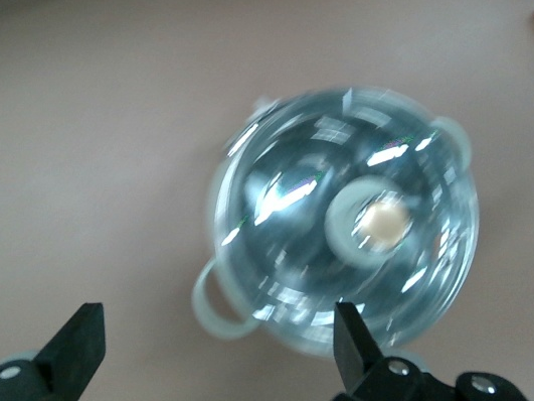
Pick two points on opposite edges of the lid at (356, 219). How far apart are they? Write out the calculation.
True size ≈ 25.8 cm
Opposite edges: (213, 235), (477, 207)
Size in the image = √((477 - 213)² + (235 - 207)²) = 265 px
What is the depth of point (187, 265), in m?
0.458
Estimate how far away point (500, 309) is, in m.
0.513
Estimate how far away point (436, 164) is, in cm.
37.6
